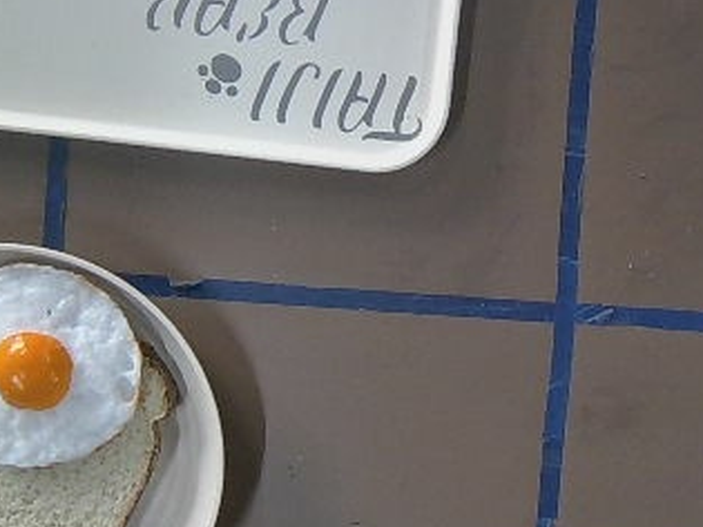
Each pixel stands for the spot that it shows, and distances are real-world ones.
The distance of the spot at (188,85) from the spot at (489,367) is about 19.5 centimeters.
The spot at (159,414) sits 49.4 centimeters from the camera.
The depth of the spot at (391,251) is 49.9 centimeters.
